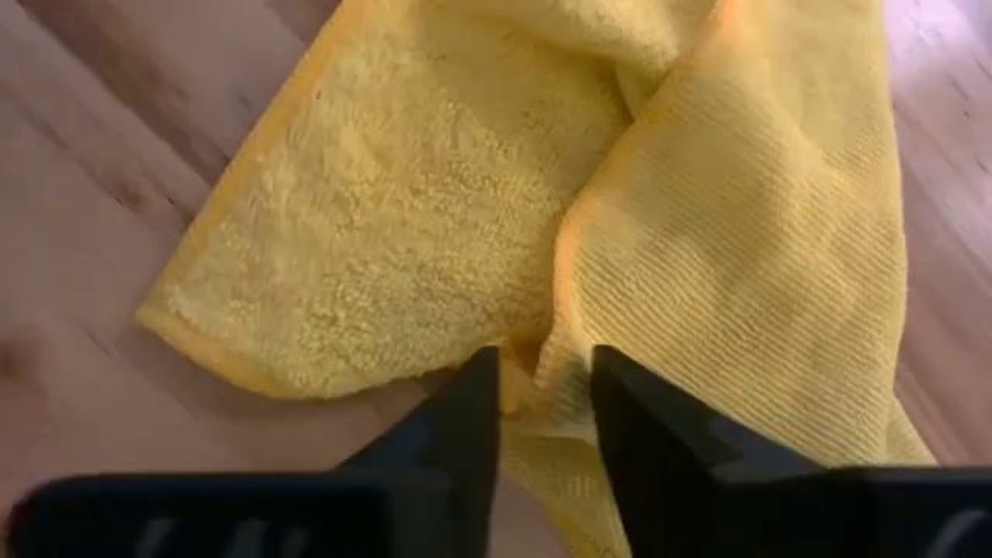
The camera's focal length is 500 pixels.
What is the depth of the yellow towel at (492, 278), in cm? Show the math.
Physical size ≈ 19.7 cm
Opposite edges: (161, 278), (904, 278)
Size in pixels = 904 - 161 = 743 px
Depth = focal length × physical size / size in pixels = 500 × 19.7 / 743 = 13.3 cm
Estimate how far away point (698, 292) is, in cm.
13.0
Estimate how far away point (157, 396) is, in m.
0.131
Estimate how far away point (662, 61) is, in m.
0.131
